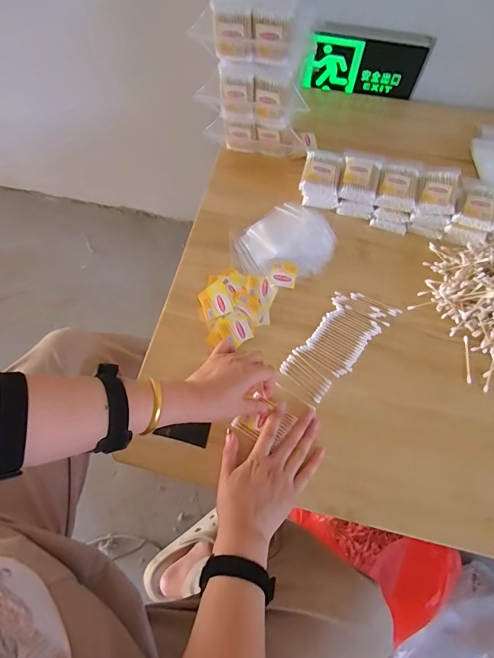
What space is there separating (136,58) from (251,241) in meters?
1.187

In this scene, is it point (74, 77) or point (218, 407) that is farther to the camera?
point (74, 77)

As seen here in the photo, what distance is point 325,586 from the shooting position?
46.3 centimetres

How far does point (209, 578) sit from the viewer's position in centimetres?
37.7

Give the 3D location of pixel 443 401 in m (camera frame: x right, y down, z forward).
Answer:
(0.271, 0.100, 0.528)

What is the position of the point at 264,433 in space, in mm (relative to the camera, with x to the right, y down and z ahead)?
(23, 136, 500)

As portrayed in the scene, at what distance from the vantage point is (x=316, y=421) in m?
0.515

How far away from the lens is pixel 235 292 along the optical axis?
1.968ft

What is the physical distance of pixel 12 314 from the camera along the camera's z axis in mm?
1135

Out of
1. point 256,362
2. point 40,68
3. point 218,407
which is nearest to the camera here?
point 218,407

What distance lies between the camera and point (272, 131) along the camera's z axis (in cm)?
65.4

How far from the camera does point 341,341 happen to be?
56.3 cm

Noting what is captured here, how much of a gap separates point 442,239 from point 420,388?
0.825 ft

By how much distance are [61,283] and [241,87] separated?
865 millimetres

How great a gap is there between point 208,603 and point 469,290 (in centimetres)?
51.4

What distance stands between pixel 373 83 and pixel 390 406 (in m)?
0.612

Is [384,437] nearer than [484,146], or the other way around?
[384,437]

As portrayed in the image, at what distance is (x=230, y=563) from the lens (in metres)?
0.383

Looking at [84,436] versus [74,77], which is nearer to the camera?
[84,436]

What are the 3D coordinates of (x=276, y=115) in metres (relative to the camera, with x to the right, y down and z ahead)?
(0.048, -0.349, 0.624)

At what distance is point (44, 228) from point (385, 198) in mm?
1122

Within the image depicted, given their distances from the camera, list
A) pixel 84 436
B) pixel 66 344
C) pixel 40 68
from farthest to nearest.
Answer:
pixel 40 68
pixel 66 344
pixel 84 436

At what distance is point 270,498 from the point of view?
457 mm
